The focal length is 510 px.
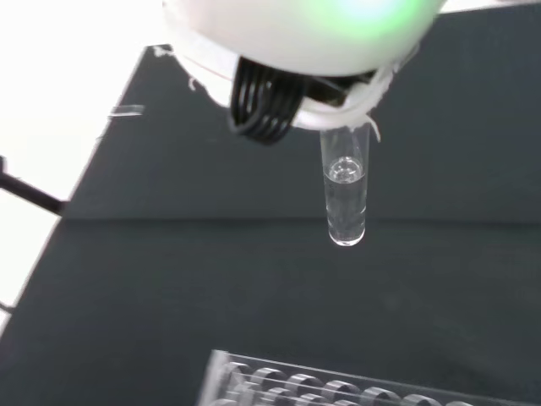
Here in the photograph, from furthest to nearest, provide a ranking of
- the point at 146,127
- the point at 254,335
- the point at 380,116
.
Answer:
the point at 146,127 → the point at 380,116 → the point at 254,335

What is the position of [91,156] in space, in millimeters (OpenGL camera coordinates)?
(-225, 60, -647)

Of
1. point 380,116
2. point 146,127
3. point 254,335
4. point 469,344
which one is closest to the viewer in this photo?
point 469,344

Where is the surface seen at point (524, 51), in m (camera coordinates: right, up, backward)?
(0.290, 0.176, -0.601)

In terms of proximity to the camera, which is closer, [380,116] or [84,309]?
[84,309]

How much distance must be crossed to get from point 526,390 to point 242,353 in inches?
8.44

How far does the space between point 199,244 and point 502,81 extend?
1.235 ft

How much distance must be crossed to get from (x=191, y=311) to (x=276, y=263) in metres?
0.089

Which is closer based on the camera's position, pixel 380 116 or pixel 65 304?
pixel 65 304

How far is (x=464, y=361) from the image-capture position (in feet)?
1.278

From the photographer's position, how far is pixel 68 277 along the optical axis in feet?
1.724

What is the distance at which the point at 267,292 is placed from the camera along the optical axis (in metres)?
0.464

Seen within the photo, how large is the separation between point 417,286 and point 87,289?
1.024 feet

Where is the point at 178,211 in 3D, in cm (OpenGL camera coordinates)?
(-10.1, -0.9, -55.2)

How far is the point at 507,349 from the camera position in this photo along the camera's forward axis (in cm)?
38.8

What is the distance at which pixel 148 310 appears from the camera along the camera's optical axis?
18.85 inches

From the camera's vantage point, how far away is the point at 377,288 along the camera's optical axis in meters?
0.444

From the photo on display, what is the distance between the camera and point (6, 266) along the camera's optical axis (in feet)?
1.821

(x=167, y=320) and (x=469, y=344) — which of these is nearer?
(x=469, y=344)

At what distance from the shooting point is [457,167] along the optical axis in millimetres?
511

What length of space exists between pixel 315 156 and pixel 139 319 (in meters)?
0.247

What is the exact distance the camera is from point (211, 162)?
1.938 ft

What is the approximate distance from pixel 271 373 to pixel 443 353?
0.448 ft
